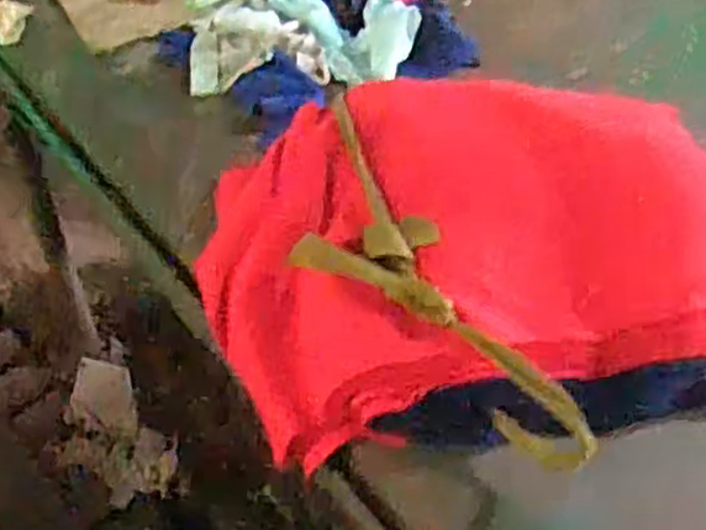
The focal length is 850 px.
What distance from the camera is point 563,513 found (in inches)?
22.75

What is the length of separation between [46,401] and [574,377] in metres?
1.30

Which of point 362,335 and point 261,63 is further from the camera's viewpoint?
point 261,63

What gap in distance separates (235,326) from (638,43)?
569 millimetres

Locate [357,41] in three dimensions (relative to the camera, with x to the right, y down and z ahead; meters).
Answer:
(0.005, -0.234, 0.886)

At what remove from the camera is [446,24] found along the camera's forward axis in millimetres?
878

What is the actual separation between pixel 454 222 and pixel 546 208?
0.07 m

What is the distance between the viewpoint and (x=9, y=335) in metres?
1.70

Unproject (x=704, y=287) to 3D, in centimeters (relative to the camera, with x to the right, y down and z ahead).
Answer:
(25.4, 1.6, 62.3)

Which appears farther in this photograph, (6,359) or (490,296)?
(6,359)

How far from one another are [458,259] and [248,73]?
331 mm

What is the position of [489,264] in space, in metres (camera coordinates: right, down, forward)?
(0.103, -0.001, 0.646)

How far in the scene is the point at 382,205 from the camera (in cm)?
66.9

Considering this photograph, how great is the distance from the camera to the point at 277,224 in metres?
0.68

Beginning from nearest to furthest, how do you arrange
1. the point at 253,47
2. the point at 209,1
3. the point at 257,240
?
the point at 257,240, the point at 253,47, the point at 209,1

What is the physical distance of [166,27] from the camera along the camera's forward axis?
0.92m

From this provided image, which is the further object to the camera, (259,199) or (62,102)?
(62,102)

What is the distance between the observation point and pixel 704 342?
624 mm

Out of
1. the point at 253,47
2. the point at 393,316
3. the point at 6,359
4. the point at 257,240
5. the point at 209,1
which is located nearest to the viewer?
the point at 393,316

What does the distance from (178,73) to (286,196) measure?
0.26 m

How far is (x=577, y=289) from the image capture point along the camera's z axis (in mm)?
631

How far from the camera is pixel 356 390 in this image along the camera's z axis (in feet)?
1.98

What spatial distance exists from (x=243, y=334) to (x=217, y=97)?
0.30 m
